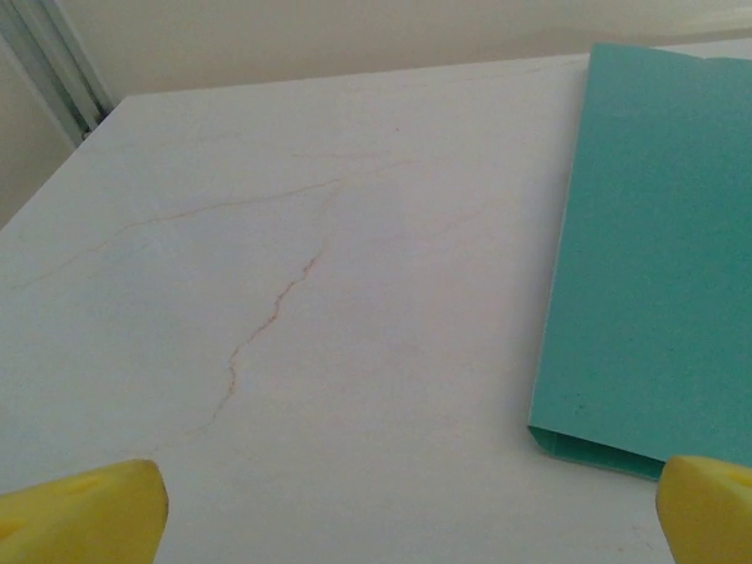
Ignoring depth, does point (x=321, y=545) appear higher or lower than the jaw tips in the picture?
Lower
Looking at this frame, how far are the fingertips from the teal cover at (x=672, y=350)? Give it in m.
Approx. 0.143 meters
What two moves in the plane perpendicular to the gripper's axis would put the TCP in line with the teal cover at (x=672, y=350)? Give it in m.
Right: 0.103 meters / down: 0.028 meters
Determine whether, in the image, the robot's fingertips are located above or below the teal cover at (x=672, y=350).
Below
